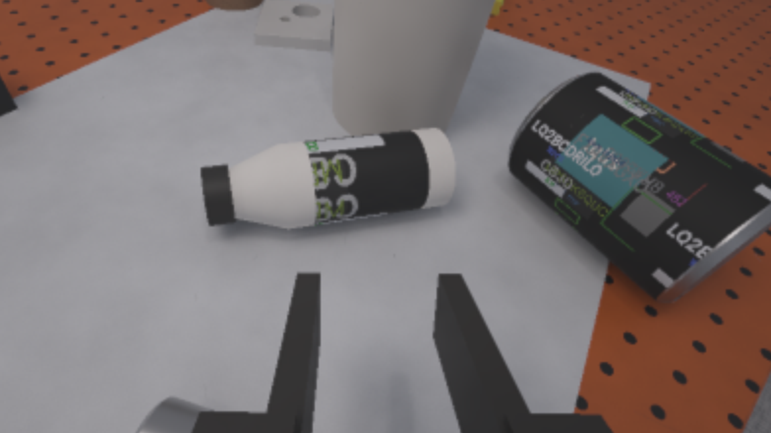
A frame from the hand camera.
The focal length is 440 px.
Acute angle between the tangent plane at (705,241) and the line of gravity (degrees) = 32
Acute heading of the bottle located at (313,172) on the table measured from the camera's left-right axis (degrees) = 19
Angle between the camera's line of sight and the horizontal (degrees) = 48
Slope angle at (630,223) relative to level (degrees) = 79
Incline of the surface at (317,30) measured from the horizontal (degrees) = 2
